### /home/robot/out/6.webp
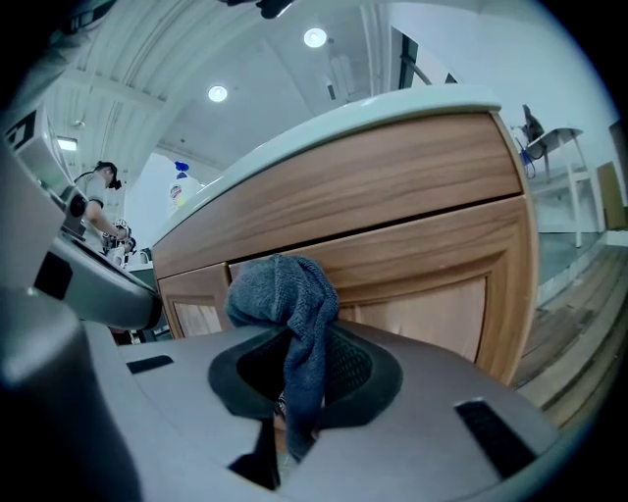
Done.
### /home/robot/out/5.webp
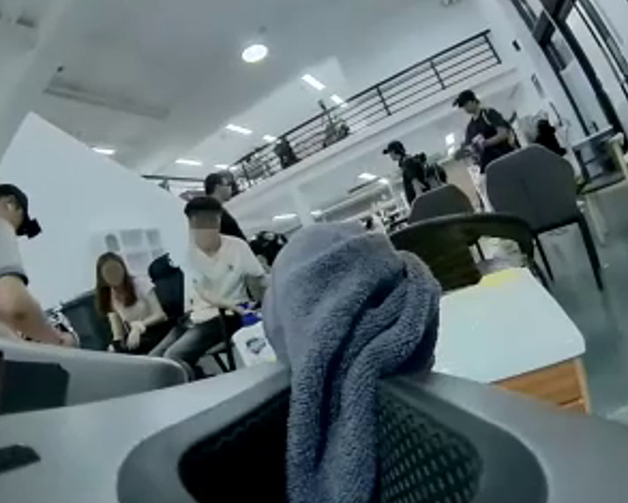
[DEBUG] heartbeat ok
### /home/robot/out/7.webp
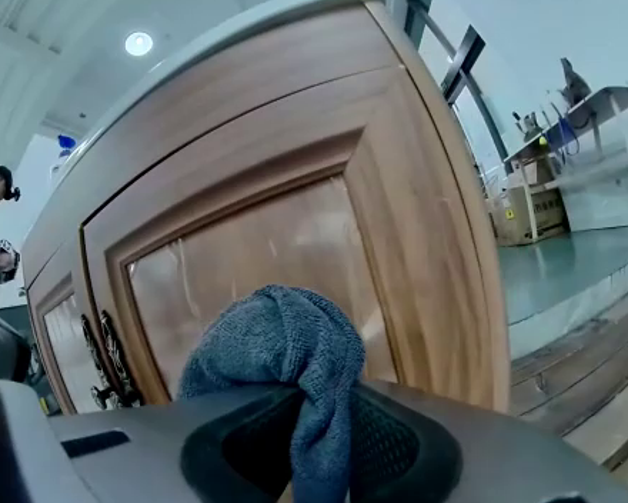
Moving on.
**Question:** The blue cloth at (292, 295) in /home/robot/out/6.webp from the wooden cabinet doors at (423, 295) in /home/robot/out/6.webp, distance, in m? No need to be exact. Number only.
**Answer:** 0.09

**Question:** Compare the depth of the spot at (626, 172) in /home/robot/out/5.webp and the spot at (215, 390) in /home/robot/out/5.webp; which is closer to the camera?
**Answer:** spot at (215, 390) in /home/robot/out/5.webp

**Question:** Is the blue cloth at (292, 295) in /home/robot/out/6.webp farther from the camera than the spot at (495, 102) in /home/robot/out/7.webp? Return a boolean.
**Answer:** False

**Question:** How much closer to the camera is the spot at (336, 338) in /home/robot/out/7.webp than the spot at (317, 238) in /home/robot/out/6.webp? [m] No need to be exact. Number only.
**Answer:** 0.02

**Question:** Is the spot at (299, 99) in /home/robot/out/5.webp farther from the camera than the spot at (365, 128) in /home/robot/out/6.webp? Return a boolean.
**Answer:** True

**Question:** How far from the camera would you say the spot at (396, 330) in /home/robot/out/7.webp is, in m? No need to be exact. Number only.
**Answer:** 0.10

